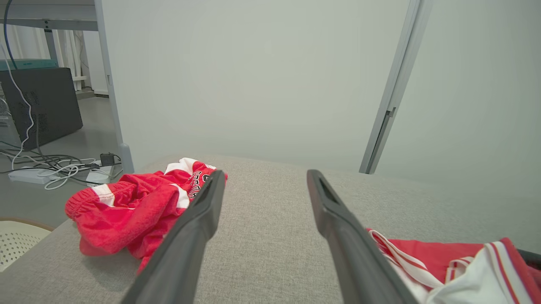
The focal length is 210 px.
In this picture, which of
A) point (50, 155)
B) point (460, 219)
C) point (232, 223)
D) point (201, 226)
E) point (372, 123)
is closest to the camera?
point (201, 226)

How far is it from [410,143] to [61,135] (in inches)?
85.35

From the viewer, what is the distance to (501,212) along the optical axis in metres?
0.39

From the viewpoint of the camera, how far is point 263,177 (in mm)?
432

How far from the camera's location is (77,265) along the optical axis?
225 mm

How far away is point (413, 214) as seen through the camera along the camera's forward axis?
13.96 inches

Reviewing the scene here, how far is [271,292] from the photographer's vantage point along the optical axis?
21.5 centimetres

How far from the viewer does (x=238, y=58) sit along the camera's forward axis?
69.9 cm

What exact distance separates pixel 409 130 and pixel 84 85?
12.347 feet

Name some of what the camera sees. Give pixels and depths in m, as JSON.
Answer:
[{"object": "computer tower", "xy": [40, 105], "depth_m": 1.255}]

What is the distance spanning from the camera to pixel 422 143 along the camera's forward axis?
76.5 cm

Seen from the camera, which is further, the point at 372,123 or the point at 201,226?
the point at 372,123

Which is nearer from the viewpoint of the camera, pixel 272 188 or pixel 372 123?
pixel 272 188

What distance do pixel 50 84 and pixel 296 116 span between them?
1.68 meters

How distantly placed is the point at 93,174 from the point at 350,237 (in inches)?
52.77

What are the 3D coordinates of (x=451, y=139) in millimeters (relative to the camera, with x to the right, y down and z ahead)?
(666, -25, 748)

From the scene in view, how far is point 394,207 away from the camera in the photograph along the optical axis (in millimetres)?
368

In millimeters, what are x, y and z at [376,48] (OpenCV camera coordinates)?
(341, -314, 660)
